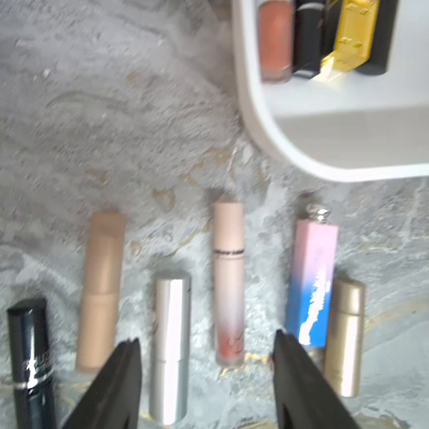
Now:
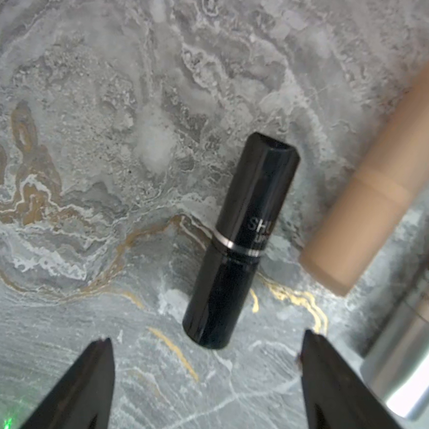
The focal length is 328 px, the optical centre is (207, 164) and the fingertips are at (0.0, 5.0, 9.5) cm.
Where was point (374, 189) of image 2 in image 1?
[92, 303]
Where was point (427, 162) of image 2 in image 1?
[114, 274]
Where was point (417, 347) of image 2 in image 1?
[156, 378]
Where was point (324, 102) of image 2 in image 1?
[55, 260]
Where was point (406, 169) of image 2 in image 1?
[105, 284]
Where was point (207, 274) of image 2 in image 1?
[20, 410]
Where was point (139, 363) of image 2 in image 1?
out of view
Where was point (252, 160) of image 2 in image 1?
[13, 327]
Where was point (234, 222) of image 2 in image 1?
[20, 369]
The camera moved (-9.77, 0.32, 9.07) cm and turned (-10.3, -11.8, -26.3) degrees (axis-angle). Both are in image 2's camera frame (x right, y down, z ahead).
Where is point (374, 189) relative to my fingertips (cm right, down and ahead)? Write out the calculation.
Same point in image 1: (92, 303)
Lens distortion: small
Without the rotation = (92, 303) rotated by (10.3, 11.8, 26.3) degrees = (134, 190)
Shift in x = 134 − 374 = -240 px
Pixels from centre = 134 − 207 = -73 px
Depth = (focal length × move right − pixels from centre × move ahead) / shift = (328 × (-9.77) − (-73) × 9.07) / (-240) = (-3204.56 − (-662.11)) / (-240) = -2542.45 / (-240) = 10.6 cm
Right of the camera = (x − centre x) × depth / focal length = (374 − 207) × 10.6 / 328 = 5.4 cm
Down from the camera = (y − centre y) × depth / focal length = (189 − 164) × 10.6 / 328 = 0.8 cm
From the fingertips = (right, down, depth) − fingertips = (5.4, 0.8, 10.6) − (0.0, 5.0, 9.5) = (5.4, -4.2, 1.1) cm
Between the fingers? no
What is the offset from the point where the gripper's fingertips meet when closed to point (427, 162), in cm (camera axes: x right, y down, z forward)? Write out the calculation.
Same point in image 1: (114, 274)
Lens distortion: small
Without the rotation = (114, 274) rotated by (10.3, 11.8, 26.3) degrees = (161, 177)
Shift in x = 161 − 427 = -266 px
Pixels from centre = 161 − 207 = -46 px
Depth = (focal length × move right − pixels from centre × move ahead) / shift = (328 × (-9.77) − (-46) × 9.07) / (-266) = (-3204.56 − (-417.22)) / (-266) = -2787.34 / (-266) = 10.5 cm
Right of the camera = (x − centre x) × depth / focal length = (427 − 207) × 10.5 / 328 = 7.0 cm
Down from the camera = (y − centre y) × depth / focal length = (162 − 164) × 10.5 / 328 = -0.1 cm
From the fingertips = (right, down, depth) − fingertips = (7.0, -0.1, 10.5) − (0.0, 5.0, 9.5) = (7.0, -5.1, 1.0) cm
Between the fingers? no
